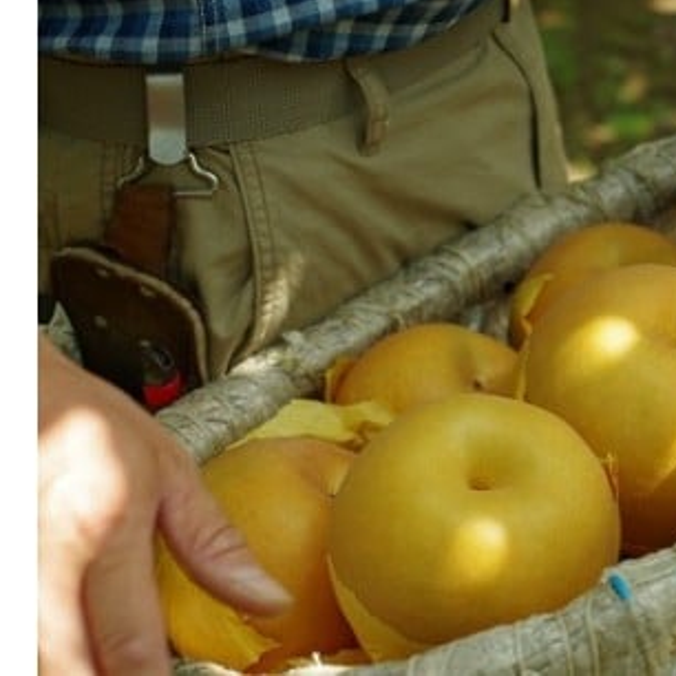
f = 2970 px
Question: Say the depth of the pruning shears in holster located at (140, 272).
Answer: 180.9cm.

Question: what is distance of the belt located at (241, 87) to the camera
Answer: 180.2cm.

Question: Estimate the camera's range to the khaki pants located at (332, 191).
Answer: 185.1cm.

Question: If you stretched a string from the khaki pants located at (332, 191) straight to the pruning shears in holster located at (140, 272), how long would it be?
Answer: 13.2cm.

